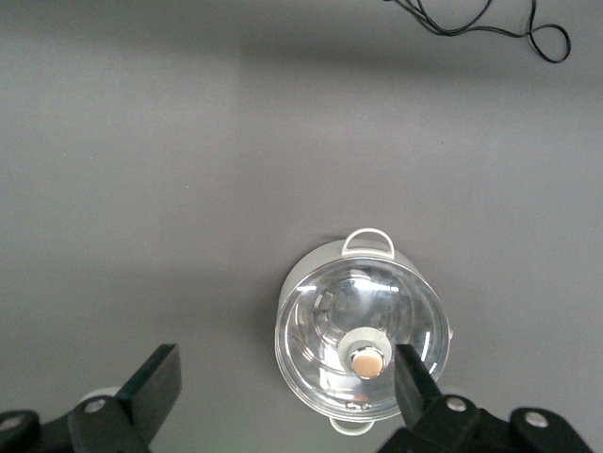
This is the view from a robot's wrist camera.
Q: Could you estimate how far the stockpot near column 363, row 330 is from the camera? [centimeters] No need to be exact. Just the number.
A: 46
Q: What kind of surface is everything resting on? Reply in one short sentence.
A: Everything rests on a plain, smooth grey surface.
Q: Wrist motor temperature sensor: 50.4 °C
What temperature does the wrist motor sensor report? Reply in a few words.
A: 50.4 °C
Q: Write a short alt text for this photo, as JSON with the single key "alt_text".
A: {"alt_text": "A lidded pot seen from above on a plain surface, with black gripper jaws at the bottom edge and a cable at the top."}
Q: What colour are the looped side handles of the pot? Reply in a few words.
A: White or off-white
